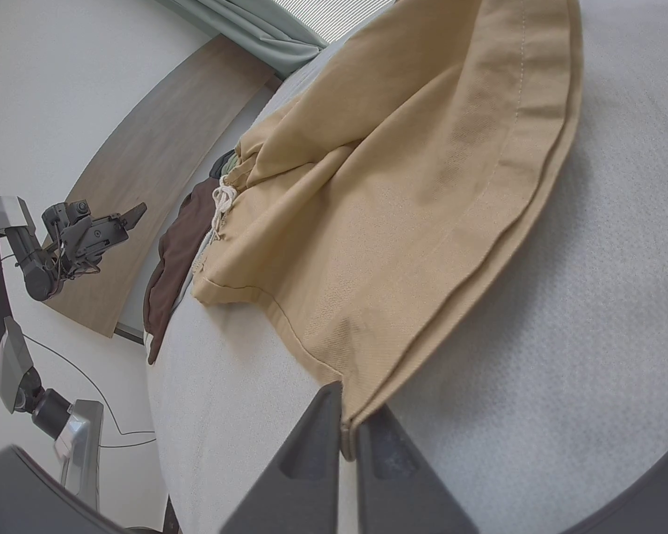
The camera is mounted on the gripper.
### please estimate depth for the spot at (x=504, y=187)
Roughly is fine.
7 cm.

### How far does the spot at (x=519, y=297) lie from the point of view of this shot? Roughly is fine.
6 cm.

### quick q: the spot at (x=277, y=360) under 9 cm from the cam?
No.

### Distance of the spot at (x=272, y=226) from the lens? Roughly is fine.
14 cm.

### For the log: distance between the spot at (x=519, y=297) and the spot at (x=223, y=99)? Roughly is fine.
135 cm.

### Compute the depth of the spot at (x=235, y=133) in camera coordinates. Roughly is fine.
101 cm.

